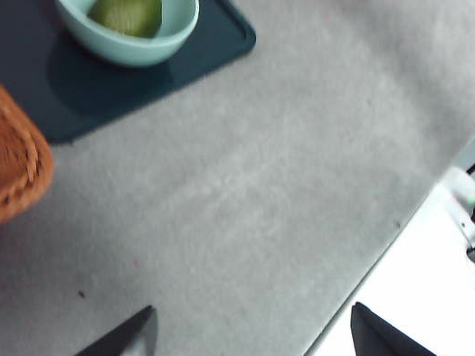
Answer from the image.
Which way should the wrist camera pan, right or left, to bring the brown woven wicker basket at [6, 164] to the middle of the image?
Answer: Left
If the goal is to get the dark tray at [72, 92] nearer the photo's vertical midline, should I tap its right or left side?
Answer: Left
